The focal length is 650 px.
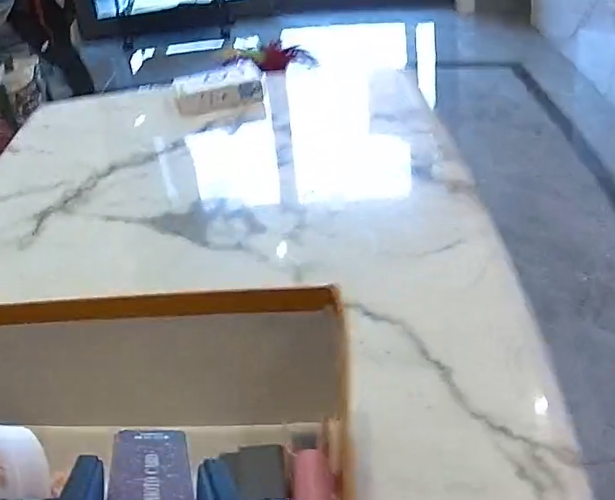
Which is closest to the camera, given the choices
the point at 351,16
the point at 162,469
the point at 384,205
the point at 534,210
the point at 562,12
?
the point at 162,469

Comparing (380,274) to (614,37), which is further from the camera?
(614,37)

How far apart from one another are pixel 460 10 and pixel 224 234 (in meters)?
2.392

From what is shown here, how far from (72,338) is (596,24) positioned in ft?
6.506

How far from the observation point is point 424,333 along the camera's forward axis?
49.1 centimetres

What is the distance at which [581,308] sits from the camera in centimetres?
110.7

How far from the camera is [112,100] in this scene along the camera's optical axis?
0.948 metres

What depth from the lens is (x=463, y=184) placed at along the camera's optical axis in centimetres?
66.7

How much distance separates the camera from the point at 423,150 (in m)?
0.729

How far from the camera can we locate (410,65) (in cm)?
213.0

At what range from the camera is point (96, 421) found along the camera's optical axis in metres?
0.417

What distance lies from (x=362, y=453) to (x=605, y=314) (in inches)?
33.62

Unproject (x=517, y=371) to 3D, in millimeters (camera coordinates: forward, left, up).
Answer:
(453, -155, -83)

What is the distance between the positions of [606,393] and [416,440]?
26.69 inches

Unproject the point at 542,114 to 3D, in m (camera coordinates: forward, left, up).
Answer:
(1.764, -0.681, 0.390)

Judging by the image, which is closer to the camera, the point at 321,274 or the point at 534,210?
the point at 321,274

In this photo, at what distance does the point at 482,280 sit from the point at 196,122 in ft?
1.500

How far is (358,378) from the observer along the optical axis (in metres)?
0.458

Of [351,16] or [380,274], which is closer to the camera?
[380,274]

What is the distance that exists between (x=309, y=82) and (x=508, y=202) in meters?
0.662

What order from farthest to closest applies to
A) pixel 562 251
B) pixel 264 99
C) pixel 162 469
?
pixel 562 251, pixel 264 99, pixel 162 469

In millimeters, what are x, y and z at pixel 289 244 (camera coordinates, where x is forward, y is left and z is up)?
(597, 16, 5)

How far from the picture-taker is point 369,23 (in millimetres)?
2553
